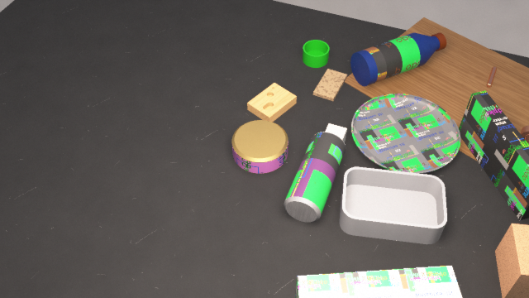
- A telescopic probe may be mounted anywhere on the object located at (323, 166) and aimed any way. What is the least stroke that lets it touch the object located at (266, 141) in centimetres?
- 2.9 centimeters
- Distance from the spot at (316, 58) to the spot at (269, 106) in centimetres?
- 13.3 centimeters
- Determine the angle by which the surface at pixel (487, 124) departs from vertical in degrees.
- 0 degrees
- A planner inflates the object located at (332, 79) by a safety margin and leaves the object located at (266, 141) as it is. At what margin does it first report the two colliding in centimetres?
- 11.5 centimeters
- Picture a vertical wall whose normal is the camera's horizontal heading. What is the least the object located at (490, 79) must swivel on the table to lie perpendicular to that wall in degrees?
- 26 degrees
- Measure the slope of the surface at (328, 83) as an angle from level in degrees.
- 0 degrees
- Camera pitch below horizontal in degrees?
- 49 degrees
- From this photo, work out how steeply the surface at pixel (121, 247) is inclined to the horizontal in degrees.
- 0 degrees
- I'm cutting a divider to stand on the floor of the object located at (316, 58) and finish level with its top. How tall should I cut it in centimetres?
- 2.2 centimeters
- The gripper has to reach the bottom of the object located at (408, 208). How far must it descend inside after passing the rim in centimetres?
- 3.6 centimeters
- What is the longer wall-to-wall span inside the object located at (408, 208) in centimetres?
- 13.0 centimeters
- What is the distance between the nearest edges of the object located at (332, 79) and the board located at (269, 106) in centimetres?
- 3.5 centimeters
